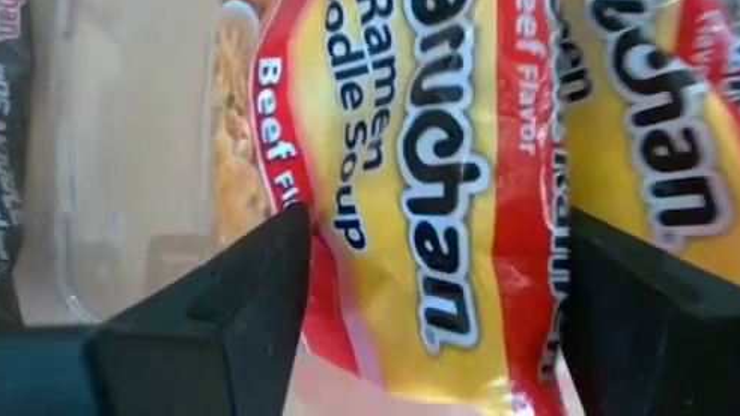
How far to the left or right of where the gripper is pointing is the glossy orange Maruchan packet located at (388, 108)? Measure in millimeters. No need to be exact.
6 mm to the left
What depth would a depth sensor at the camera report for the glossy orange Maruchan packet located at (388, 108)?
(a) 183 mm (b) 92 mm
(b)
